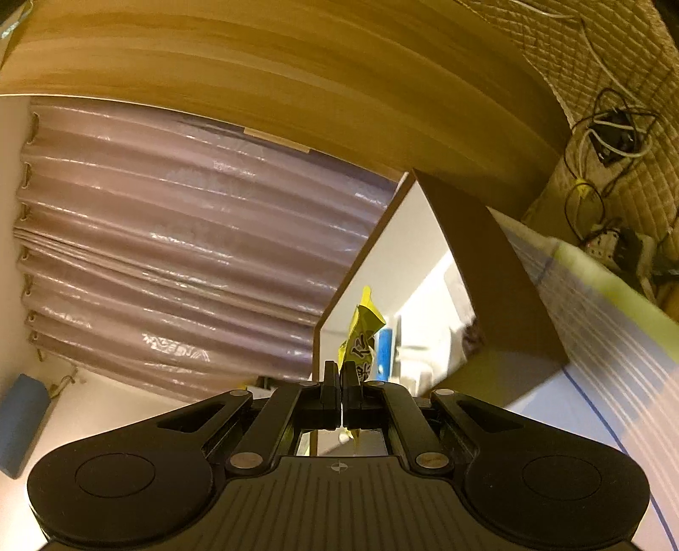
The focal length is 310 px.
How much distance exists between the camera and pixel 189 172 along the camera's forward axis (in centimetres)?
133.5

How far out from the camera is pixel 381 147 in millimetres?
628

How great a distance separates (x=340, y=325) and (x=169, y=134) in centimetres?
131.8

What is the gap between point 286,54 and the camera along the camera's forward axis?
0.502 m

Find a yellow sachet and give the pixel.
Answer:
[363,335]

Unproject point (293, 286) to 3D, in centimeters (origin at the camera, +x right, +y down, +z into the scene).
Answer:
(-24.3, -4.0, 170.2)

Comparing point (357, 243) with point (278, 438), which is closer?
point (278, 438)

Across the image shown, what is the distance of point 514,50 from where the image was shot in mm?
525

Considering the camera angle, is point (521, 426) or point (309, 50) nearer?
point (521, 426)

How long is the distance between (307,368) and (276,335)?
328 millimetres

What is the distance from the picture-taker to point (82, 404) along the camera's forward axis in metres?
1.662

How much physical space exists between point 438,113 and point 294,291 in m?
1.267

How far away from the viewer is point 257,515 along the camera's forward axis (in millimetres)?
41

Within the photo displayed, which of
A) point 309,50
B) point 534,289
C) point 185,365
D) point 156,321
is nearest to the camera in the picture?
point 534,289

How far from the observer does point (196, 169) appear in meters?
1.334

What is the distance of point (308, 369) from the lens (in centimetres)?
193.7

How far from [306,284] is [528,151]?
4.216ft

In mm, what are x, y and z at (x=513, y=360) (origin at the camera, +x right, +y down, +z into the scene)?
(121, 47, 192)
